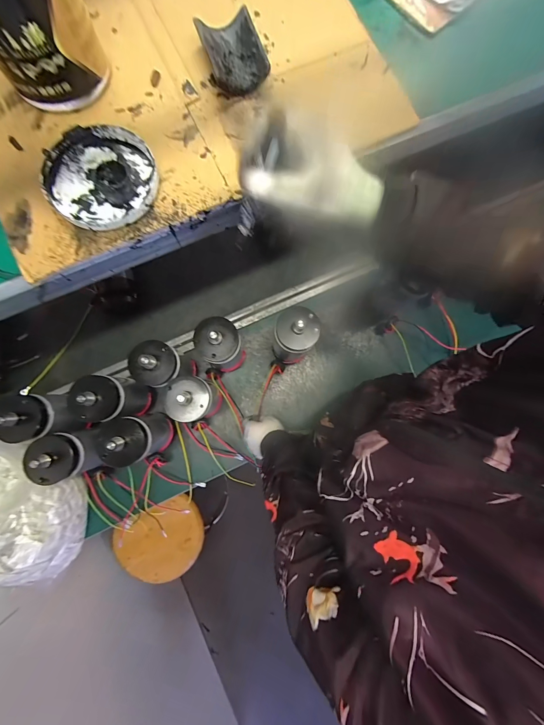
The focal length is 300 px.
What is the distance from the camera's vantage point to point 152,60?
37.1 centimetres

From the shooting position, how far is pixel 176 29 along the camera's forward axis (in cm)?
38.9

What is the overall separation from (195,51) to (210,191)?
0.21m

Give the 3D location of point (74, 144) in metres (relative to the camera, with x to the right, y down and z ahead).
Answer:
(-0.229, -0.253, 0.343)

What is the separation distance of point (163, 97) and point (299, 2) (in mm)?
236

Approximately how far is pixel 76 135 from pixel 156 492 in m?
0.66

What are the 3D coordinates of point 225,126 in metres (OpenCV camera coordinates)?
(-0.056, -0.287, 0.360)

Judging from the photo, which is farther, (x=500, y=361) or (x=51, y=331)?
(x=51, y=331)

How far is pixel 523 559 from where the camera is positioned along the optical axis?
6.27 inches

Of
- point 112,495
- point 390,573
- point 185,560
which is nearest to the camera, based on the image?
point 390,573

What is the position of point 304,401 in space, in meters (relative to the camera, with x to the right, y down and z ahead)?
(0.080, 0.097, 0.735)

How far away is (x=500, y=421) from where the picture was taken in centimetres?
24.7

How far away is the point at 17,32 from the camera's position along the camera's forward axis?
0.28 m

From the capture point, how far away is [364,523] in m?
0.27

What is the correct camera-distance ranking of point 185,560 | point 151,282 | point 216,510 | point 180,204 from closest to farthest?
point 180,204
point 151,282
point 185,560
point 216,510

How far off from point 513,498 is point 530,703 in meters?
0.10

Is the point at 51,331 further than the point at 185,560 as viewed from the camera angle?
No

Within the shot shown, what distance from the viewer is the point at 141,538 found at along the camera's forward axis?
3.144 feet

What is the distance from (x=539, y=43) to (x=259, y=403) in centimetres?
111.1

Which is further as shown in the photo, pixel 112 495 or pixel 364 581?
pixel 112 495

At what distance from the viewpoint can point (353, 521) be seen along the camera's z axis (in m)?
0.28

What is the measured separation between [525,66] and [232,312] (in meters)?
1.01

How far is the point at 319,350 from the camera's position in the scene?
751 mm
